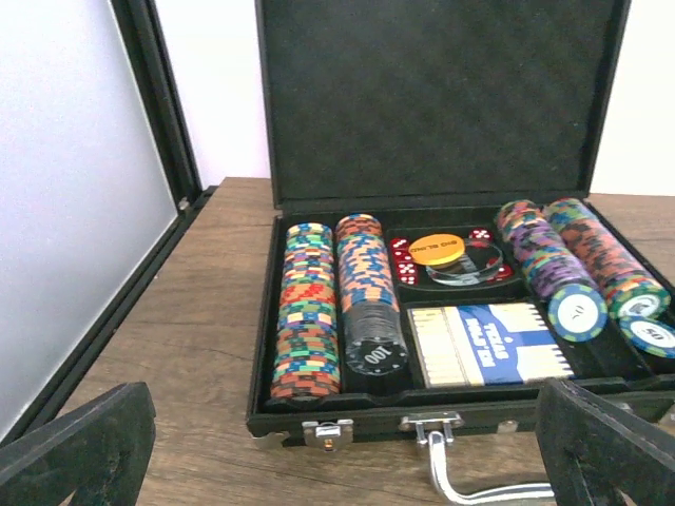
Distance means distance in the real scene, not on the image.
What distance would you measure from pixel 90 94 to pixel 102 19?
0.236 ft

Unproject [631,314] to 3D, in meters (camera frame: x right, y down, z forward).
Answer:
(0.206, 0.041, 0.290)

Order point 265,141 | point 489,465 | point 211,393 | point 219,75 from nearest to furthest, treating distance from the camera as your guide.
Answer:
point 489,465, point 211,393, point 219,75, point 265,141

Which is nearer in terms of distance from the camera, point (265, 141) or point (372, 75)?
point (372, 75)

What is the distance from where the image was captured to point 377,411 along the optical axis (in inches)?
8.74

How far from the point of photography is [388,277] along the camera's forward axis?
30.0cm

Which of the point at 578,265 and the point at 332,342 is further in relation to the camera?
the point at 578,265

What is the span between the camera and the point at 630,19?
1.182ft

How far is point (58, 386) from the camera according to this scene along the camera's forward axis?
0.324 metres

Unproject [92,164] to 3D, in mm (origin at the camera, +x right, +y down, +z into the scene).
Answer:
(-228, -84, 374)

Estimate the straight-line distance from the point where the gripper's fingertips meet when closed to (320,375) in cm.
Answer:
14.1

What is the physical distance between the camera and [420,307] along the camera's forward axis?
301 millimetres

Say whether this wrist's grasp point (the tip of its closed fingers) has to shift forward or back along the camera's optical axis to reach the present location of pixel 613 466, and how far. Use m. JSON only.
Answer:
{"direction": "back", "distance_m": 0.027}

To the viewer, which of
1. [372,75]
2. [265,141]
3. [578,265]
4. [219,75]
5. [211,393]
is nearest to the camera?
[211,393]

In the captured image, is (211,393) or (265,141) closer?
(211,393)

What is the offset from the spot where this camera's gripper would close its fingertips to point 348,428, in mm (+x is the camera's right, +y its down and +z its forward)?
(3, 59, 128)

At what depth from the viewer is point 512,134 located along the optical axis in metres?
0.368

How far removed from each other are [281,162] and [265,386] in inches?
8.04

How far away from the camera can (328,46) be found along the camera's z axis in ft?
1.094

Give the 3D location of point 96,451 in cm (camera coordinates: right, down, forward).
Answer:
(-4.5, 3.6, 7.4)

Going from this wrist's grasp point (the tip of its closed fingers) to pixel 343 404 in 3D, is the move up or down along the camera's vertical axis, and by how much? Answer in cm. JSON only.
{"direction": "down", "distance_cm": 4.5}

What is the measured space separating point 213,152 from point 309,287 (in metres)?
0.289

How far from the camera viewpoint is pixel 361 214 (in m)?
0.356

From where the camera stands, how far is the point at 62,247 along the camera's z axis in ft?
1.140

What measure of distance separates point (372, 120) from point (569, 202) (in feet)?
0.612

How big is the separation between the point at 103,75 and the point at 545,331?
1.416 ft

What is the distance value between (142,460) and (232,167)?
455mm
